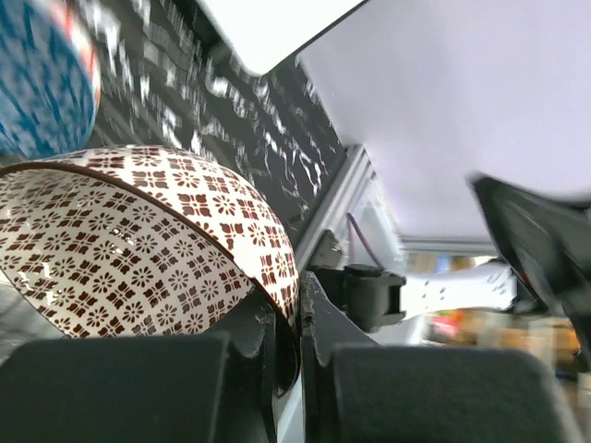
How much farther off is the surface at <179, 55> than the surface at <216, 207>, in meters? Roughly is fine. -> 0.30
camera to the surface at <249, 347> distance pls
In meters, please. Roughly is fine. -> 0.07
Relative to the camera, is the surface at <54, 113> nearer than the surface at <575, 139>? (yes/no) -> Yes.
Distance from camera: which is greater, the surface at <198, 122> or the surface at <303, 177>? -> surface at <303, 177>
